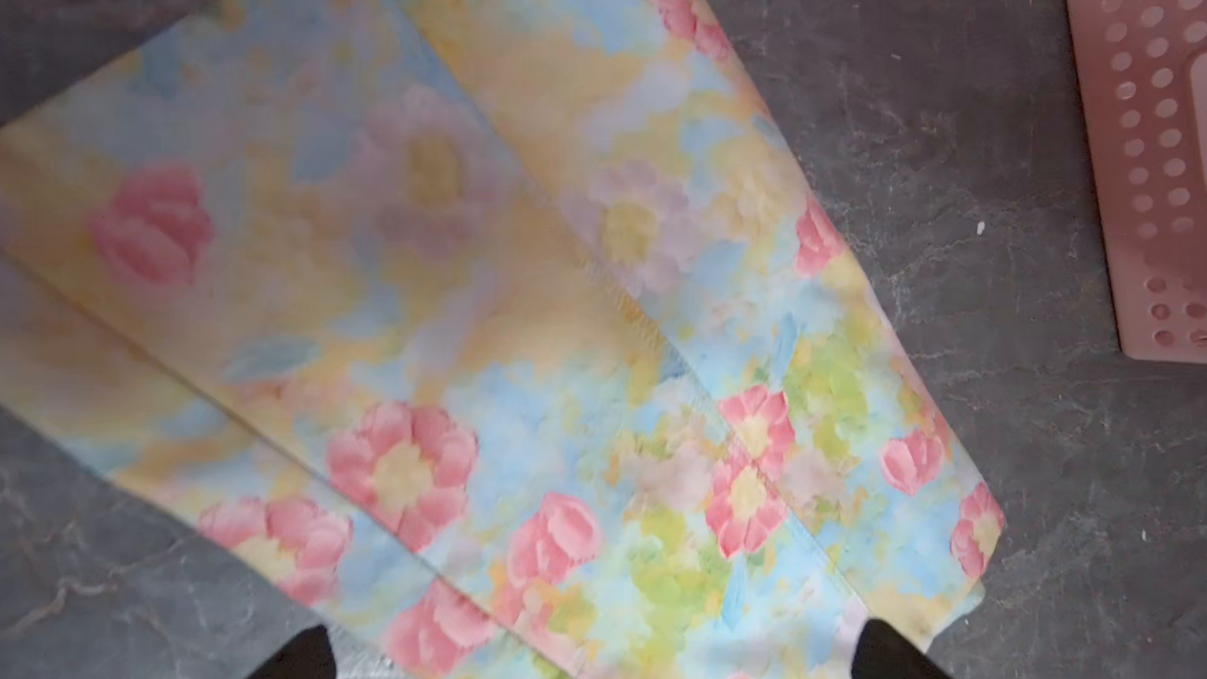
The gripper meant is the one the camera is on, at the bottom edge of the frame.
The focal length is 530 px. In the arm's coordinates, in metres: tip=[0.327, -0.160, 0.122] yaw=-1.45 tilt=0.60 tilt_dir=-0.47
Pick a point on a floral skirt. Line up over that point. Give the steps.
Floral skirt: pixel (497, 292)
Going straight down, the gripper lands at: (493, 508)
Gap right in the image ≈ 0.002 m
Gap up in the image ≈ 0.072 m
Image right, in the arm's axes = (cos(yaw), sin(yaw)) = (cos(-1.45), sin(-1.45)) = (0.121, -0.993)
Image up, in the arm's axes = (-sin(yaw), cos(yaw)) = (0.993, 0.121)
Move = gap right × image right + gap up × image up = 0.002 × (0.121, -0.993) + 0.072 × (0.993, 0.121) = (0.072, 0.007) m
New position = tip + move = (0.327, -0.160) + (0.072, 0.007) = (0.399, -0.153) m
Length of the move = √(0.072² + 0.007²) = 0.072 m
Already lined up (within 0.02 m)? 0.072 ≥ 0.02, so no
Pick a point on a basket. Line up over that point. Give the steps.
Basket: pixel (1184, 127)
Going straight down, the gripper lands at: (493, 508)
Gap right in the image ≈ 0.352 m
Gap up in the image ≈ 0.163 m
Image right, in the arm's axes = (cos(yaw), sin(yaw)) = (cos(-1.45), sin(-1.45)) = (0.121, -0.993)
Image up, in the arm's axes = (-sin(yaw), cos(yaw)) = (0.993, 0.121)
Move = gap right × image right + gap up × image up = 0.352 × (0.121, -0.993) + 0.163 × (0.993, 0.121) = (0.204, -0.330) m
New position = tip + move = (0.327, -0.160) + (0.204, -0.330) = (0.531, -0.490) m
Length of the move = √(0.204² + (-0.330)²) = 0.388 m
Already lined up (within 0.02 m)? 0.388 ≥ 0.02, so no
